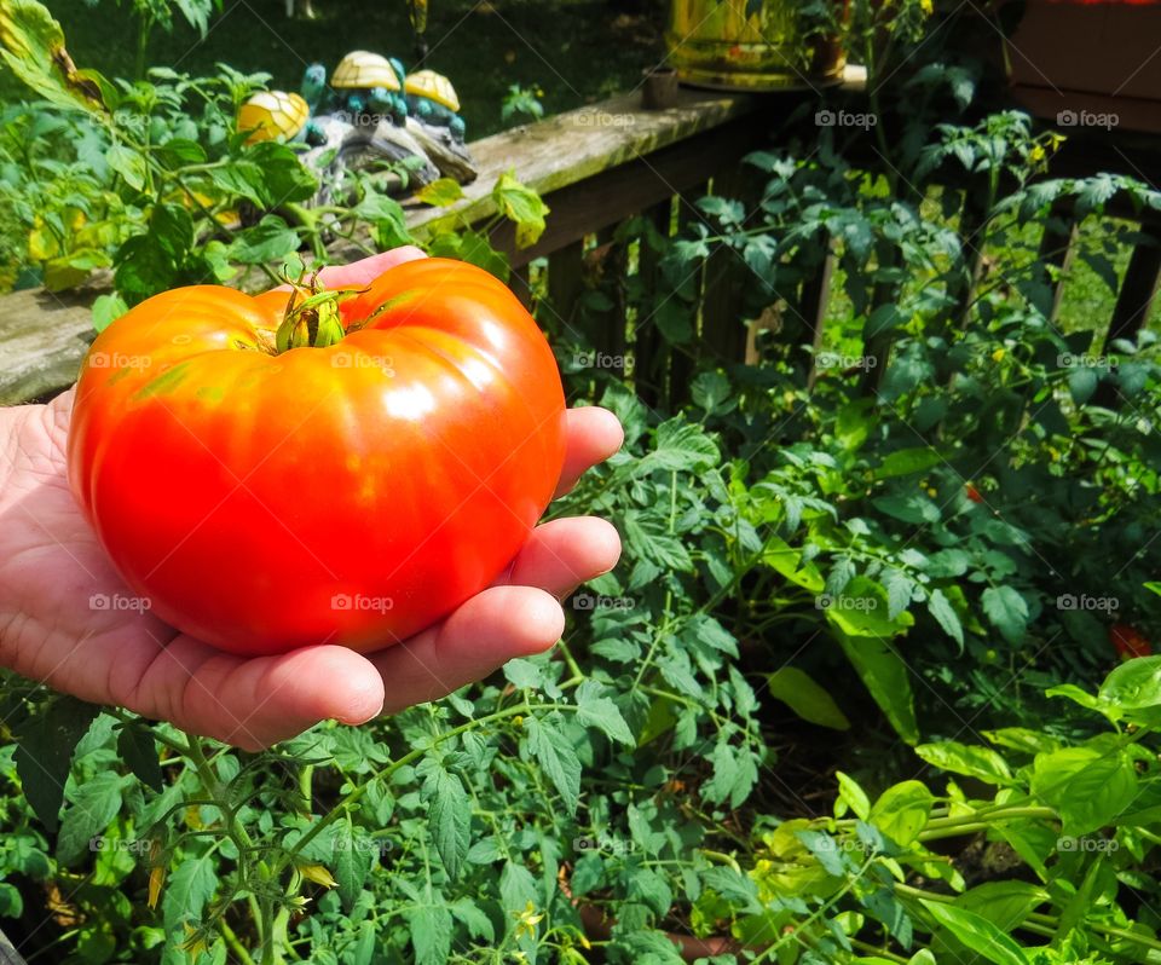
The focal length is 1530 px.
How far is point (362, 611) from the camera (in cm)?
38.2
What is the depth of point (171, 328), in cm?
39.2
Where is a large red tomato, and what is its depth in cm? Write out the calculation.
Pixel: (319, 455)
Edges: (73, 487), (562, 419)
Size in the image = √((562 - 73)² + (487 - 419)²) = 494 px
Real size ≈ 12.3 cm
Depth = focal length · real size / size in the image = 1530 · 12.3 / 494 = 38.1 cm
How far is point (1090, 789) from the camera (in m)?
0.47
